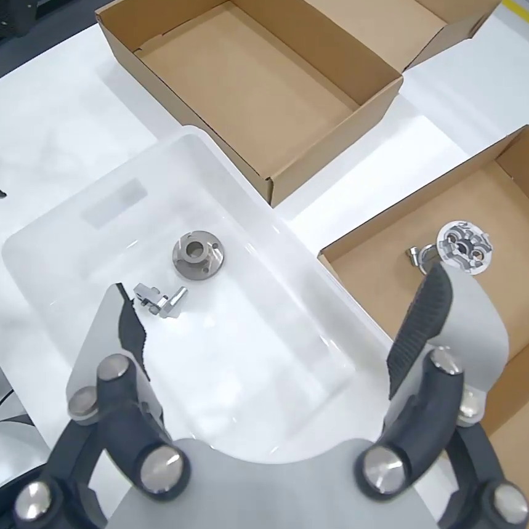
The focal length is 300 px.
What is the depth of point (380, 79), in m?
0.353
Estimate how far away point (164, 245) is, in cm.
33.3
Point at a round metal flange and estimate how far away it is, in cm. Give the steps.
Location: (198, 252)
Edges: (172, 255), (224, 255)
Span in the image = 224 - 172 = 52 px
True span ≈ 5.6 cm
Depth = focal length * true span / span in the image = 300 * 5.6 / 52 = 32.3 cm
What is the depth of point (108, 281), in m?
0.318
